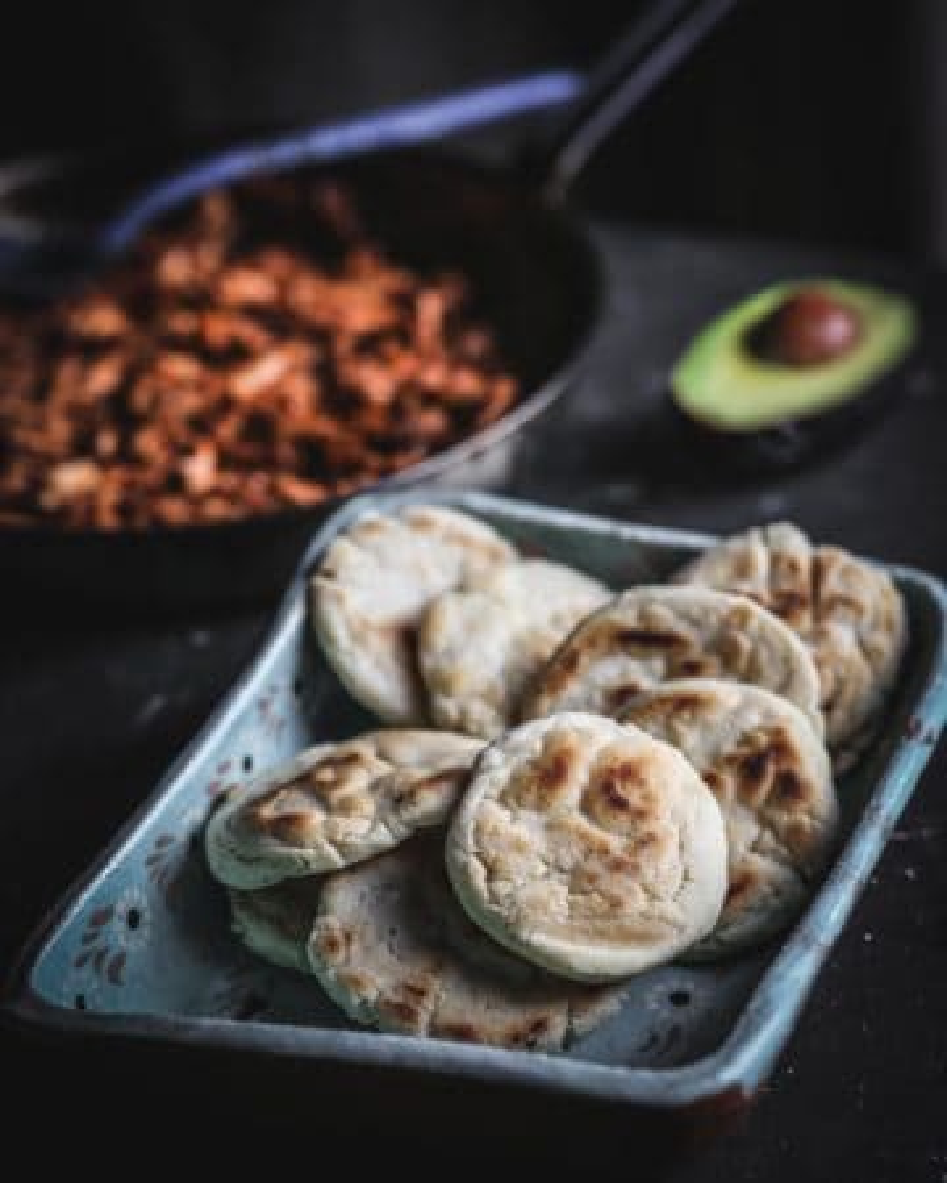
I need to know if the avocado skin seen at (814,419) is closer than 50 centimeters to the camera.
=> Nope.
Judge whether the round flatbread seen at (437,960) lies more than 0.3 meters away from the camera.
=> Yep.
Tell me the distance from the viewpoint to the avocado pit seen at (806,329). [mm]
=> 931
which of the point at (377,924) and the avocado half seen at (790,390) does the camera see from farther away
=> avocado half seen at (790,390)
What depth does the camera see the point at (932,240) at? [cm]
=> 133.4
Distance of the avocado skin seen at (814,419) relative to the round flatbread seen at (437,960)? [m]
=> 0.317
